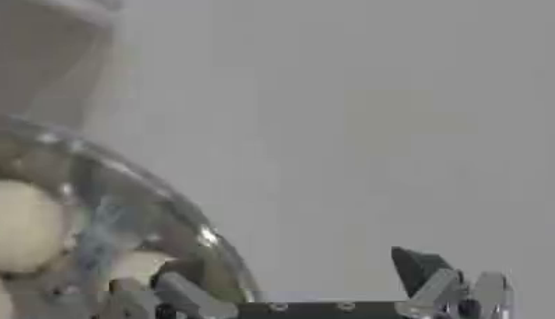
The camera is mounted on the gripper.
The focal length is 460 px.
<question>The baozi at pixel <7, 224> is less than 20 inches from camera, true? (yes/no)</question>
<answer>Yes.</answer>
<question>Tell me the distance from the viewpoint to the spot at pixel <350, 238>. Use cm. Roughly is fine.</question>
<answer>55 centimetres.</answer>
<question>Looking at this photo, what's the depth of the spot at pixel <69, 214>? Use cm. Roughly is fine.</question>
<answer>42 centimetres.</answer>
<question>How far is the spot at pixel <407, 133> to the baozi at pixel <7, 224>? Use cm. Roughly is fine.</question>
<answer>40 centimetres.</answer>
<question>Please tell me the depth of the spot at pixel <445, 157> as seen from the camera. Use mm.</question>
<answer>492 millimetres.</answer>
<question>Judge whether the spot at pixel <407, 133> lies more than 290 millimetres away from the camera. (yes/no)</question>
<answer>Yes.</answer>
